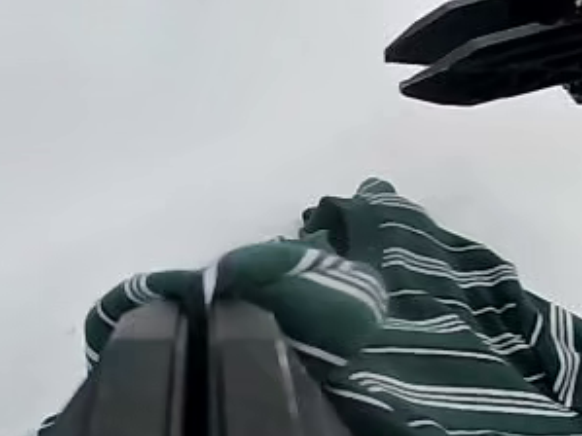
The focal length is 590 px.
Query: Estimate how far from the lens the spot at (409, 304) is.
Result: Roughly 286 millimetres
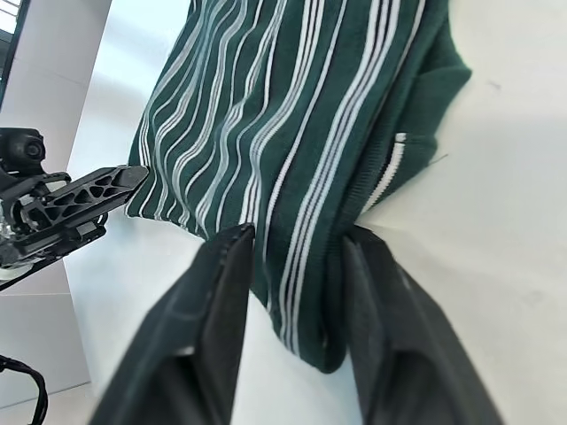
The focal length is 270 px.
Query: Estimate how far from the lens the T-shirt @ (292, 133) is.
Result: Roughly 107 millimetres
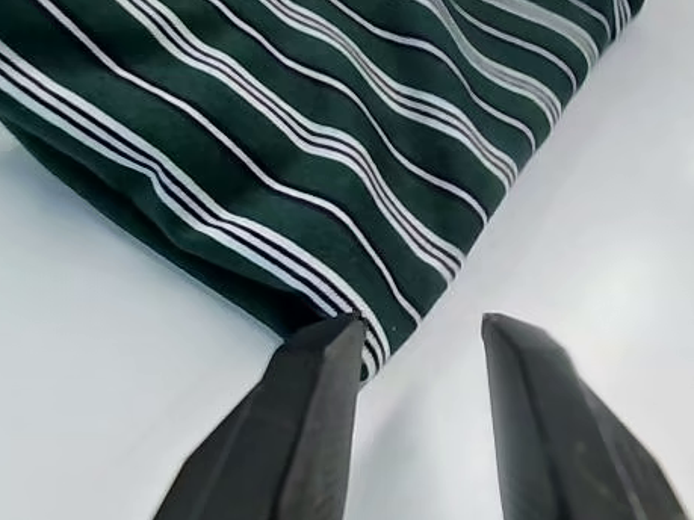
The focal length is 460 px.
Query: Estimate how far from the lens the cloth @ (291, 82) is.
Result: Roughly 156 millimetres
